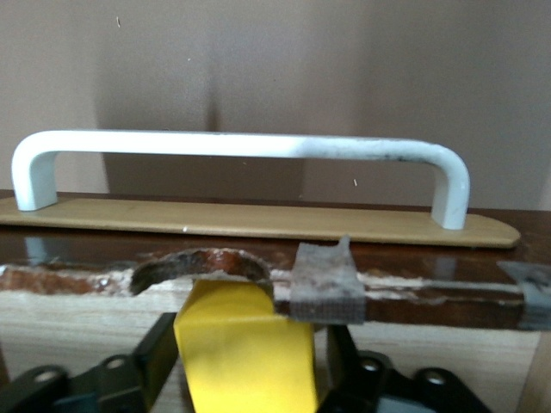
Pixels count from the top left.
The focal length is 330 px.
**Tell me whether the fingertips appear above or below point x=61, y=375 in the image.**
Above.

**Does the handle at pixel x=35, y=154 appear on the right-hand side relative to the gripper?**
no

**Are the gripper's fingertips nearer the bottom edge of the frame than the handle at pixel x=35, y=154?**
Yes.

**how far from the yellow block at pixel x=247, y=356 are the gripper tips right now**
Roughly 4.1 cm.

